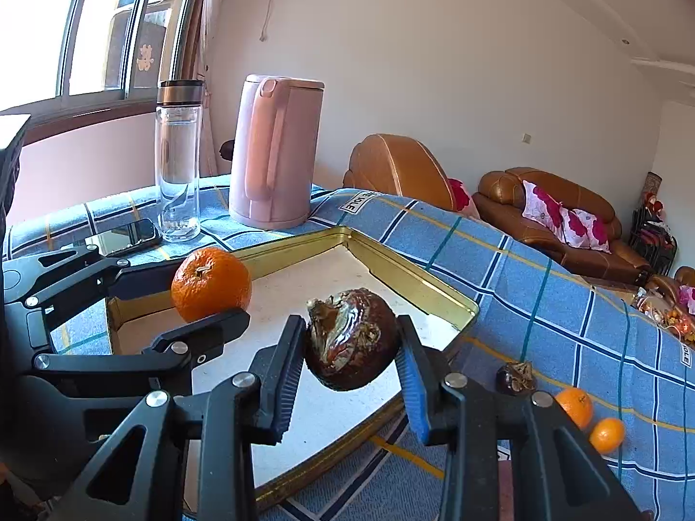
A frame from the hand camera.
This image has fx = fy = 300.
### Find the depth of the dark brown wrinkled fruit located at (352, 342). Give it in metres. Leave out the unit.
0.096

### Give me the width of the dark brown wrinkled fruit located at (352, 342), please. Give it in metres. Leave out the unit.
0.034

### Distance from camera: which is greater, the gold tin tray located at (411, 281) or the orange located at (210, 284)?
gold tin tray

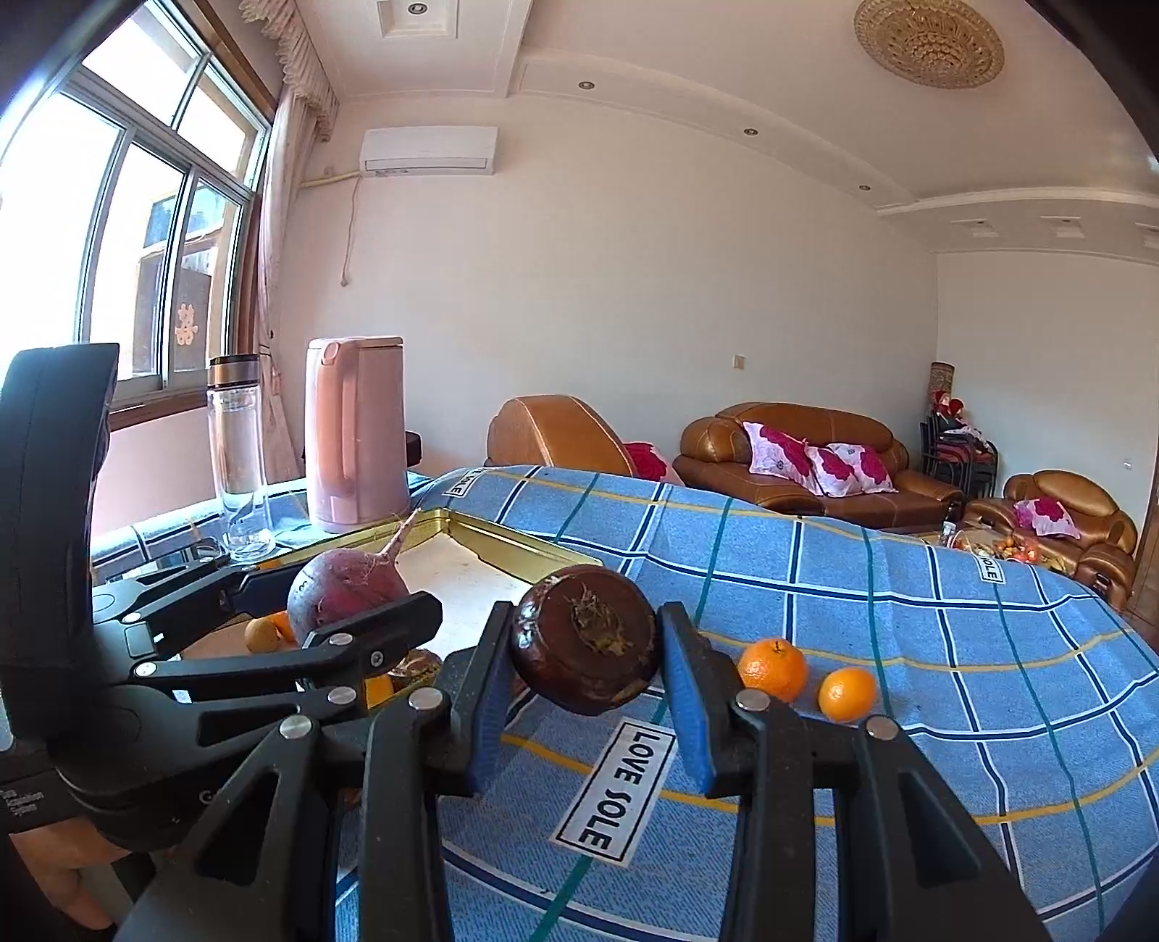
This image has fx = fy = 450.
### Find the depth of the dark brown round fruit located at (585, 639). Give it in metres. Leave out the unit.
0.102

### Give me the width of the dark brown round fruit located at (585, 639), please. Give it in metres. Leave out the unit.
0.037

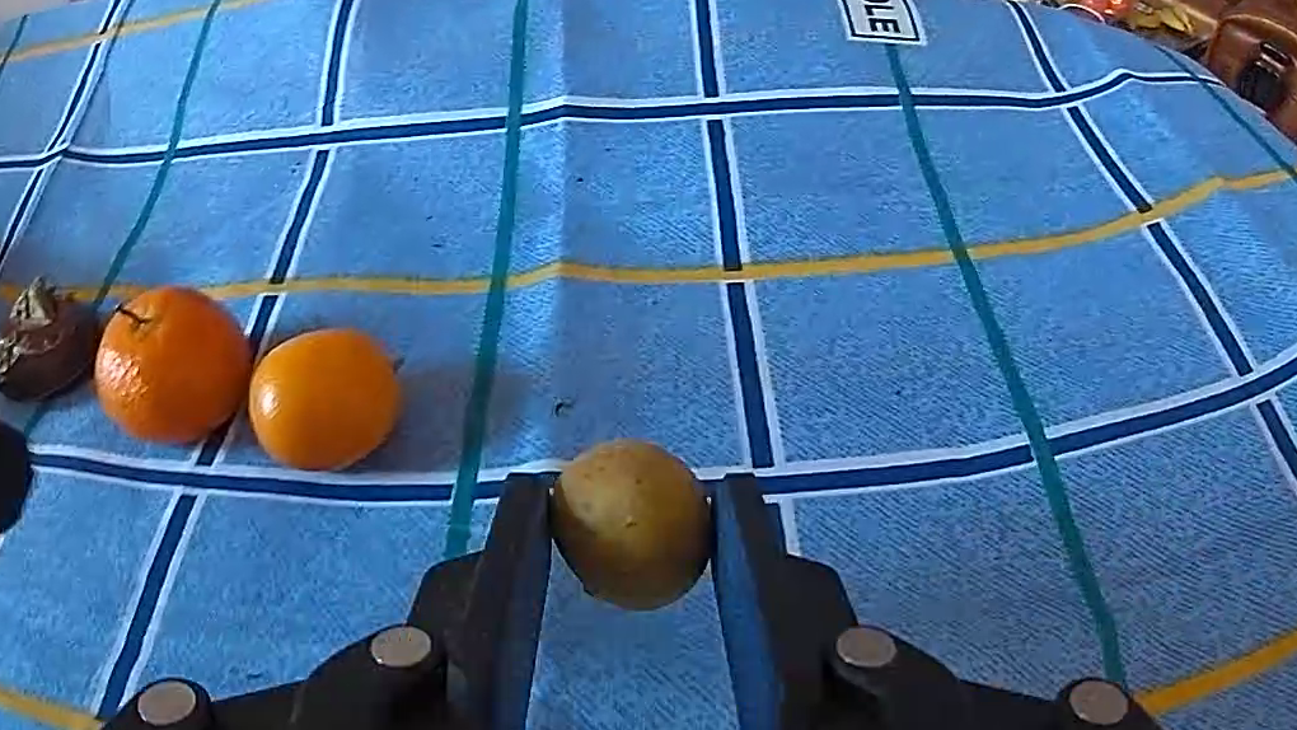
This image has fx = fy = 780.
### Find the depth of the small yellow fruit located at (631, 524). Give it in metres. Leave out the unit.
0.108

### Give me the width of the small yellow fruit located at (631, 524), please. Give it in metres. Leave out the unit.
0.023

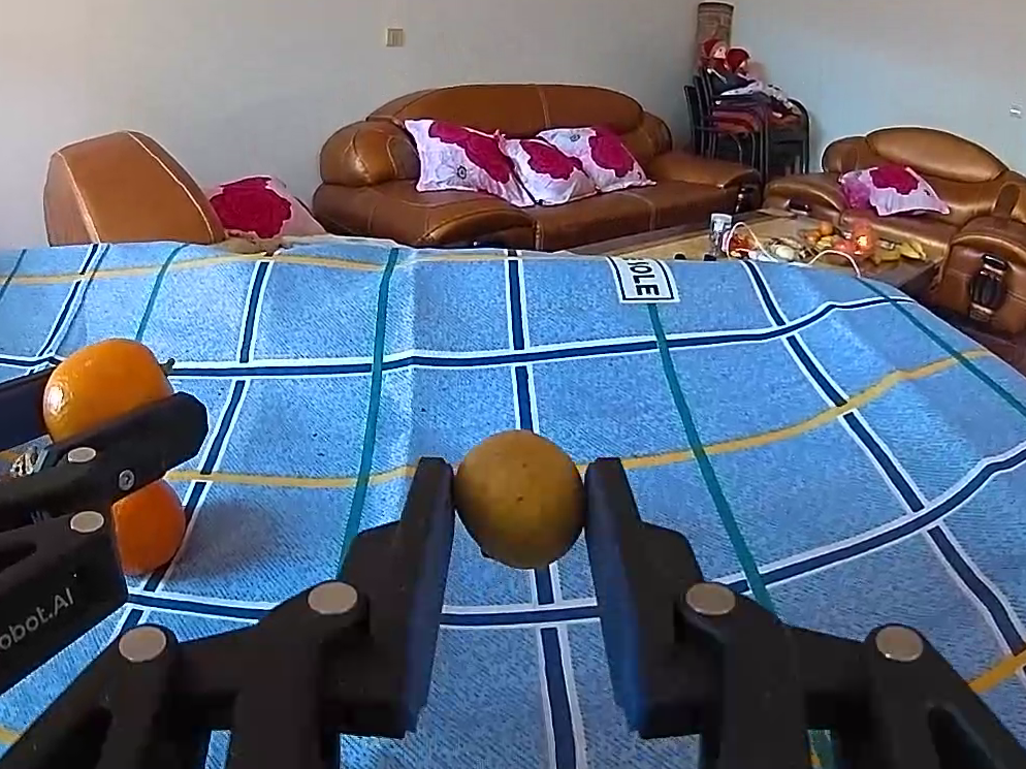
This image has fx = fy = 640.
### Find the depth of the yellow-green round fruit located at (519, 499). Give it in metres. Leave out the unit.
0.110

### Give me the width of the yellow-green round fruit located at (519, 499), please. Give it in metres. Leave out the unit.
0.023

